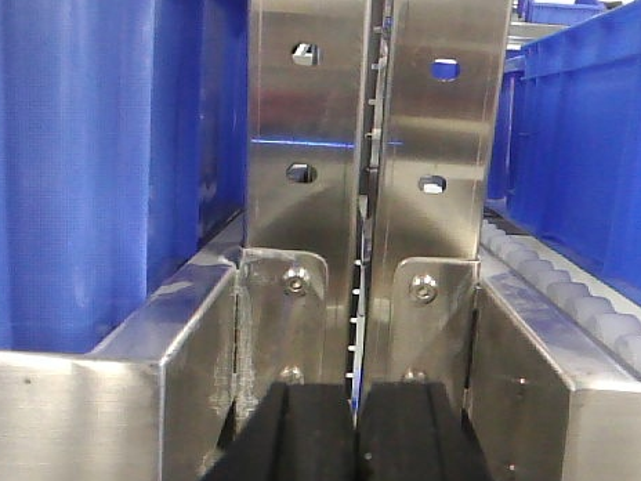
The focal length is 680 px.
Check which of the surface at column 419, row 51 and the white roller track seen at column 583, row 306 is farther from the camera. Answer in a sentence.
Of the surface at column 419, row 51 and the white roller track seen at column 583, row 306, the more distant from the viewpoint is the white roller track seen at column 583, row 306.
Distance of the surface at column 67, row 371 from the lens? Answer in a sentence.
From where the picture was taken, the surface at column 67, row 371 is about 18.1 cm away.
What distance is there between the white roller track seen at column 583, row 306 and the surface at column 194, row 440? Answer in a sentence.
A straight line from the white roller track seen at column 583, row 306 to the surface at column 194, row 440 would be 23.0 cm long.
